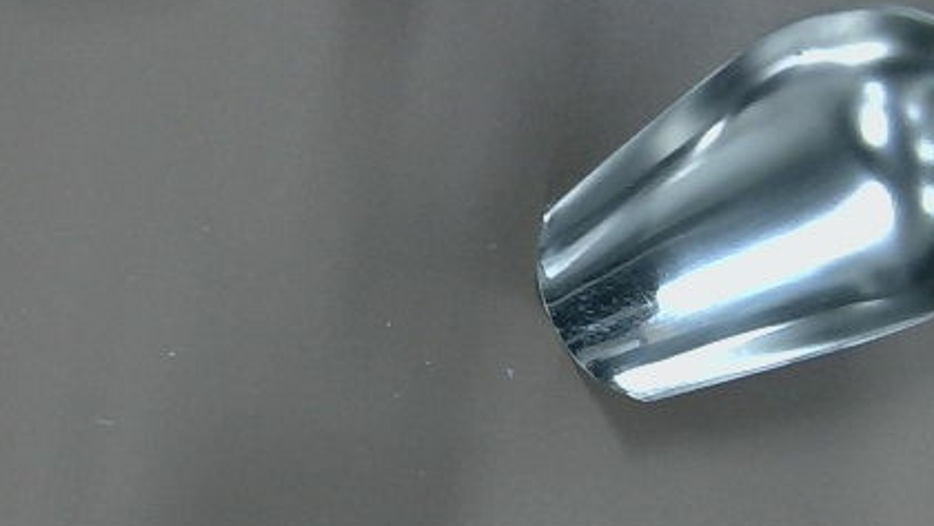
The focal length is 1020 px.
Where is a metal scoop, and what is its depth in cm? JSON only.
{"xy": [835, 187], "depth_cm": 31.8}
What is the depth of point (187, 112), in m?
0.363
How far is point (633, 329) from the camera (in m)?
0.334
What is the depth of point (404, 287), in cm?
35.2
